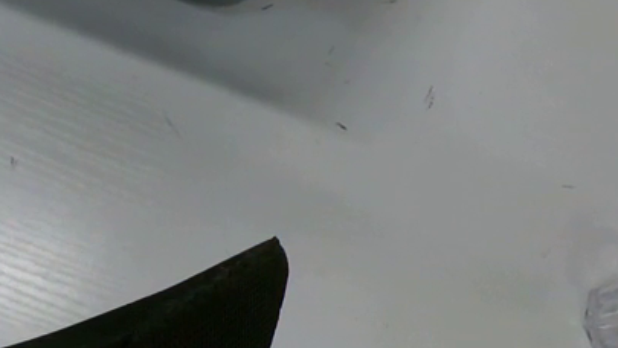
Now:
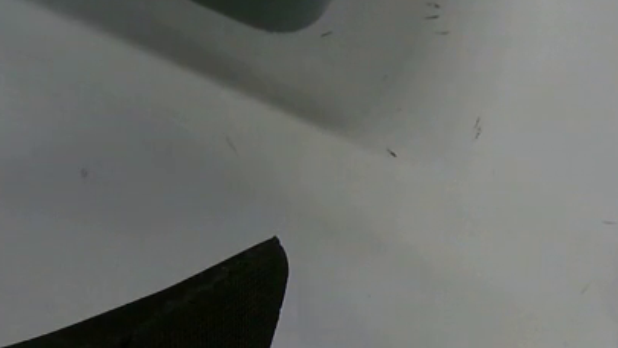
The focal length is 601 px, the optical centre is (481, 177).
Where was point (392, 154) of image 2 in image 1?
[343, 128]
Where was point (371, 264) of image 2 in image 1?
[325, 241]
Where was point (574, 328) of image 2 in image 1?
[537, 294]
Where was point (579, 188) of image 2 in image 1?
[537, 153]
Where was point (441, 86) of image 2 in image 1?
[391, 56]
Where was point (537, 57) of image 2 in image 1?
[490, 22]
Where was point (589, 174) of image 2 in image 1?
[548, 139]
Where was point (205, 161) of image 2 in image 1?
[143, 143]
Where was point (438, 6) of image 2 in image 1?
out of view
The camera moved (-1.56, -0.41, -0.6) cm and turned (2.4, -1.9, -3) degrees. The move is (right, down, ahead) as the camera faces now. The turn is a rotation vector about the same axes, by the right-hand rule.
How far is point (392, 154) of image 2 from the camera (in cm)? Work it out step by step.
Same point in image 1: (343, 128)
Lens distortion: small
Corrected for the turn = (343, 128) rotated by (-2.4, 1.9, 3) degrees = (366, 147)
Disparity in x = 366 − 392 = -26 px
Pixels from centre = 366 − 481 = -115 px
Depth = (focal length × move right − pixels from centre × move ahead) / disparity = (601 × (-1.56) − (-115) × (-0.6)) / (-26) = (-937.56 − 69) / (-26) = -1006.56 / (-26) = 38.7 cm
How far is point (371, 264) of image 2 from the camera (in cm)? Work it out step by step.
Same point in image 1: (325, 241)
Lens distortion: small
Corrected for the turn = (325, 241) rotated by (-2.4, 1.9, 3) degrees = (342, 258)
Disparity in x = 342 − 371 = -29 px
Pixels from centre = 342 − 481 = -139 px
Depth = (focal length × move right − pixels from centre × move ahead) / disparity = (601 × (-1.56) − (-139) × (-0.6)) / (-29) = (-937.56 − 83.4) / (-29) = -1020.96 / (-29) = 35.2 cm
